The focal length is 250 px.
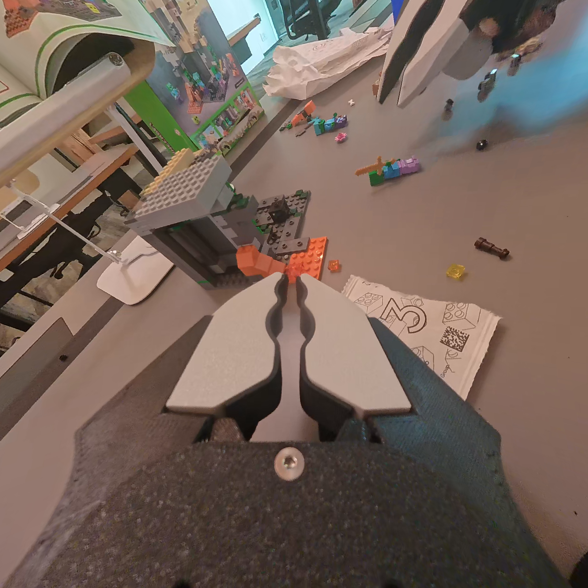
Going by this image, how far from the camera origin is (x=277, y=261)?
0.716 ft

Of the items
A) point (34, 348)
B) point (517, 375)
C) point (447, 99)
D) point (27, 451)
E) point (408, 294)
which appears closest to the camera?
point (517, 375)

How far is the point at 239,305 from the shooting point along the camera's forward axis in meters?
0.10

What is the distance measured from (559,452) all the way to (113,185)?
1.76 m

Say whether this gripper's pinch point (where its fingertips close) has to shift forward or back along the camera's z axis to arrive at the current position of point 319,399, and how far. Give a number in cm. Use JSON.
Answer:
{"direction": "back", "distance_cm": 7.5}

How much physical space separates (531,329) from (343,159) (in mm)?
252

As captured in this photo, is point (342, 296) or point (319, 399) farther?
point (342, 296)

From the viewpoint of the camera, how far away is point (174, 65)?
38.9 cm

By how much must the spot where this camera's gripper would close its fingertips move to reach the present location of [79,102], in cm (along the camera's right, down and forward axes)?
(-21.7, -18.6, 10.7)

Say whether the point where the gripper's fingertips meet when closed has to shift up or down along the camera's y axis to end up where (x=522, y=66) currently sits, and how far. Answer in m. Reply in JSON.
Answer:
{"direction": "up", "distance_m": 0.220}

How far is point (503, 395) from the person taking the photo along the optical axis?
0.12 meters

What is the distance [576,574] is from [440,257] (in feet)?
0.48

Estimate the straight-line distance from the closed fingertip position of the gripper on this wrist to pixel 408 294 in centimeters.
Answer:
8.1

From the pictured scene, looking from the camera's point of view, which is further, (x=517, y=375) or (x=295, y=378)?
(x=295, y=378)

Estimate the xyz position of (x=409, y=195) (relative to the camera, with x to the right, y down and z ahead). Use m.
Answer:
(0.101, -0.086, 0.216)

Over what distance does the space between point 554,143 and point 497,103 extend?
0.09 metres

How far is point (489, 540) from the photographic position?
0.132 ft

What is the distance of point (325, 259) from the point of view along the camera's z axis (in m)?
0.21

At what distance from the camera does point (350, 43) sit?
0.46 metres

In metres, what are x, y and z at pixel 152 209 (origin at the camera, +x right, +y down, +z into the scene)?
(-0.101, -0.060, 0.175)

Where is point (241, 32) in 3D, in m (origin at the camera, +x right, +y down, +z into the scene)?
(-0.341, -1.701, 1.604)

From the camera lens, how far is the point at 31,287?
2865 mm

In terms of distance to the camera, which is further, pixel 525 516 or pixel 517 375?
pixel 517 375

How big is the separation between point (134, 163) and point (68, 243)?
9.967ft

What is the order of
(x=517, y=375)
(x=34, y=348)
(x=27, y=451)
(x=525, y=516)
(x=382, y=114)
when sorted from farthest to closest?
(x=34, y=348) > (x=382, y=114) > (x=27, y=451) > (x=517, y=375) > (x=525, y=516)

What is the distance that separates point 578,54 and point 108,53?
1.531ft

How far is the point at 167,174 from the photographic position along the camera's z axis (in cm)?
21.4
